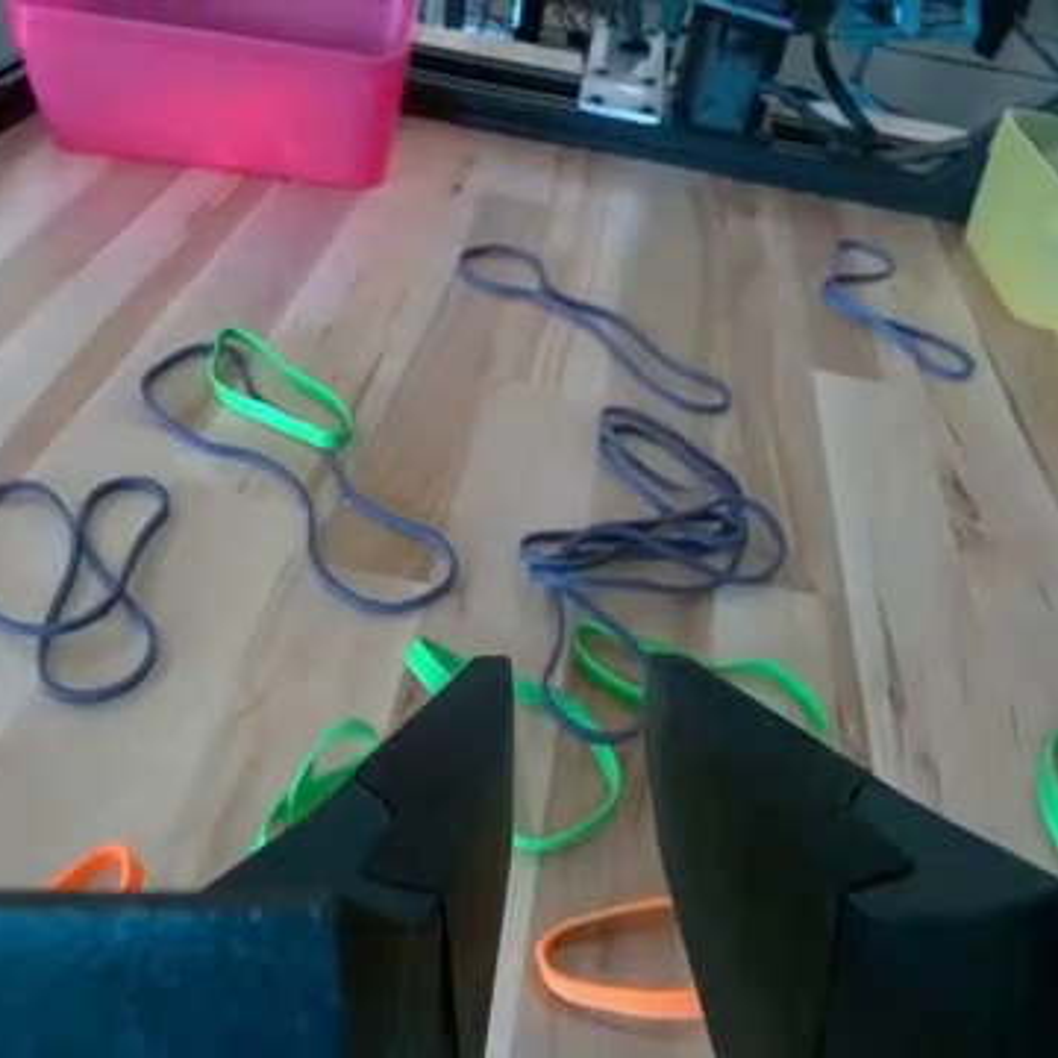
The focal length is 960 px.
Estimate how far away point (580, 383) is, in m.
0.378
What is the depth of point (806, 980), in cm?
6.4
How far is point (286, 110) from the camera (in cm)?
45.0
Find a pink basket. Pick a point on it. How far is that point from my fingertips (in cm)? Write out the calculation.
Where the fingertips would meet: at (591, 703), depth ≈ 11.0 cm
Pink basket: at (245, 86), depth ≈ 44.2 cm
Ahead = object depth - fingertip depth = 44.2 - 11.0 = 33.2 cm
Right of the fingertips ≈ -13.0 cm
Down from the fingertips ≈ -22.9 cm
Total distance = √(ahead² + right² + down²) = √(33.2² + (-13.0)² + (-22.9)²) = 42.4 cm
